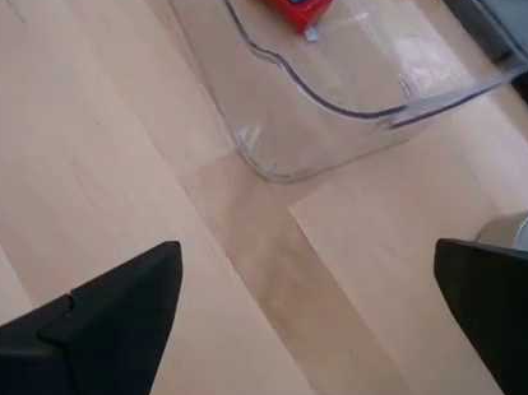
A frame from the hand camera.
The red block — how far ahead of the fingertips along the approach axis?
Options: 472 millimeters | 215 millimeters | 1036 millimeters | 98 millimeters

215 millimeters

